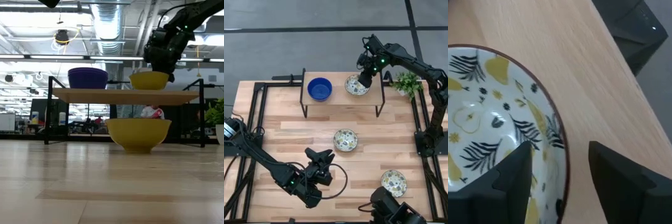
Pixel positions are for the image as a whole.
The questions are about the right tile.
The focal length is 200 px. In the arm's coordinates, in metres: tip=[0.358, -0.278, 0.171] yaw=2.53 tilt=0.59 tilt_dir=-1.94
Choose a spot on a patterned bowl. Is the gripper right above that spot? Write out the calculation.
Patterned bowl: pixel (454, 131)
Spot straight below the gripper: (560, 147)
Offset right in the image ≈ -0.073 m
Offset up in the image ≈ 0.011 m
Image right, in the arm's axes = (cos(yaw), sin(yaw)) = (cos(2.53), sin(2.53)) = (-0.819, 0.574)
Image up, in the arm's axes = (-sin(yaw), cos(yaw)) = (-0.574, -0.819)
Move = offset right · image right + offset up · image up = -0.073 · (-0.819, 0.574) + 0.011 · (-0.574, -0.819) = (0.053, -0.051) m
New position = tip + move = (0.358, -0.278) + (0.053, -0.051) = (0.411, -0.329) m
Distance to move = √(0.053² + (-0.051)²) = 0.074 m
Lined up (within 0.02 m)? 0.074 ≥ 0.02, so no
